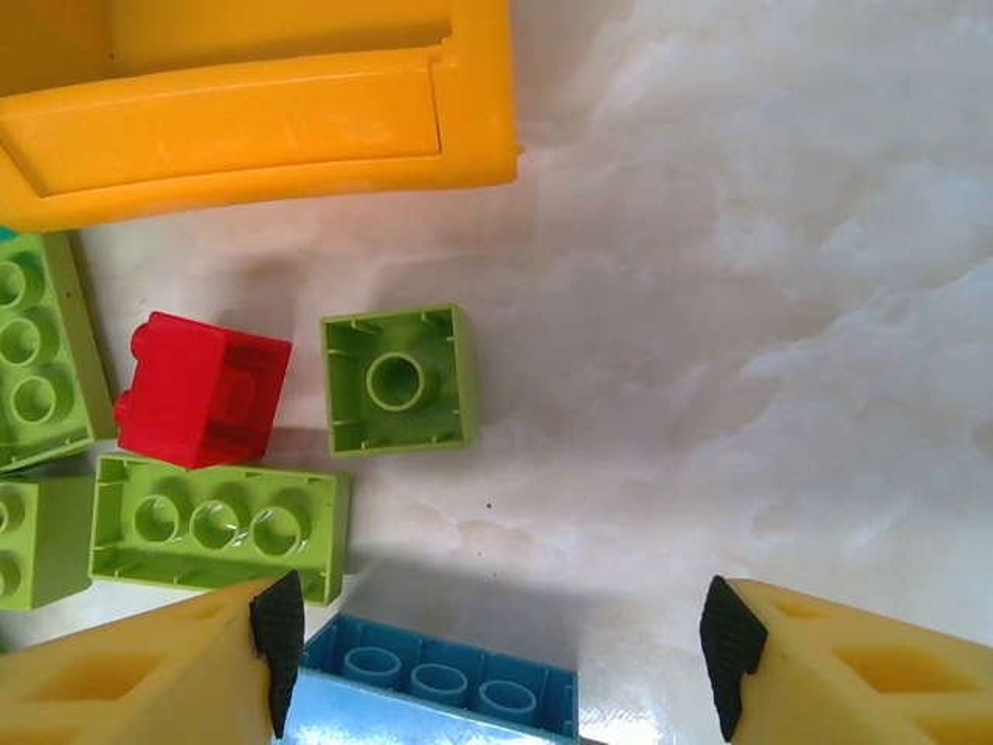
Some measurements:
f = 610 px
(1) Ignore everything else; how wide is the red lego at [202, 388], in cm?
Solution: 3.5 centimeters.
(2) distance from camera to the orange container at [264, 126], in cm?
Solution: 12.5 centimeters.
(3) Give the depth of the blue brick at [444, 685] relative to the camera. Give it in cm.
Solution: 13.8 centimeters.
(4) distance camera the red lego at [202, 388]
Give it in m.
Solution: 0.132 meters.
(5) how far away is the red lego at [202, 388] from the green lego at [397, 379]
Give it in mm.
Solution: 42 millimeters.
